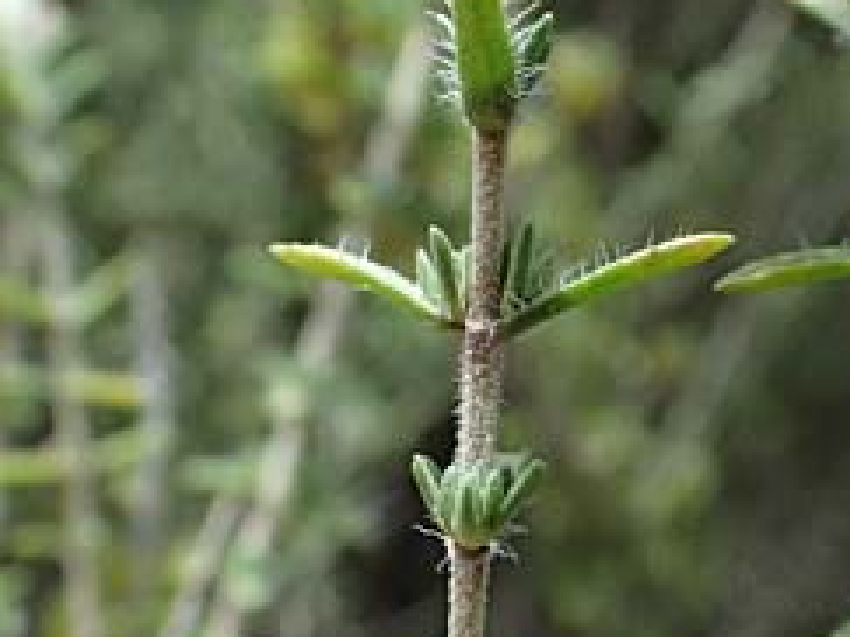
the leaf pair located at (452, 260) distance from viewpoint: 11.1 cm
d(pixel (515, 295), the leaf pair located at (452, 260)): 0.3 cm
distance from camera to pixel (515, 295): 11.2 cm
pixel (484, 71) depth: 10.6 cm
